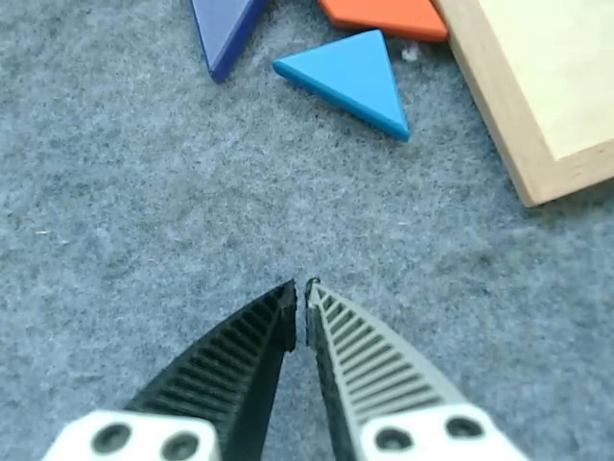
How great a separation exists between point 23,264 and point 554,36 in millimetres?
176

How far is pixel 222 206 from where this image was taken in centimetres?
13.4

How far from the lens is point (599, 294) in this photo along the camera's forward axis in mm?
116

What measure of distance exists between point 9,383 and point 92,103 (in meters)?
0.10

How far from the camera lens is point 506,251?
0.12 m

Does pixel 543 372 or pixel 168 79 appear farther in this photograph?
pixel 168 79

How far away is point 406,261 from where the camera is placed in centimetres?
12.5

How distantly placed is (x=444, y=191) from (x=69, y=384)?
13.0 cm

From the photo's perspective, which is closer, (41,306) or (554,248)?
(554,248)

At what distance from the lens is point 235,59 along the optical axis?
13.6cm

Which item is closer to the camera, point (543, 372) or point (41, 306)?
point (543, 372)

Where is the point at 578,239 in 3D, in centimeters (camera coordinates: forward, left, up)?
(11.8, -7.3, -0.3)

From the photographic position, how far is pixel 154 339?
0.14 m

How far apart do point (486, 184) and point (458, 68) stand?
35 millimetres

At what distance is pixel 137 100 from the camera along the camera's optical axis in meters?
0.14

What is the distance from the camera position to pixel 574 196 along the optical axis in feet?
0.39

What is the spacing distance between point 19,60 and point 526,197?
0.17m

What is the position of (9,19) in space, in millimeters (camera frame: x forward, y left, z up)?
(150, 104, 73)

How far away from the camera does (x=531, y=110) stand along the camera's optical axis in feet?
0.38

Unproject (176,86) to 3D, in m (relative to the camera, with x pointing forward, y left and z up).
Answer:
(0.139, 0.042, 0.045)

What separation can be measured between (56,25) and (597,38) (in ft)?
0.55
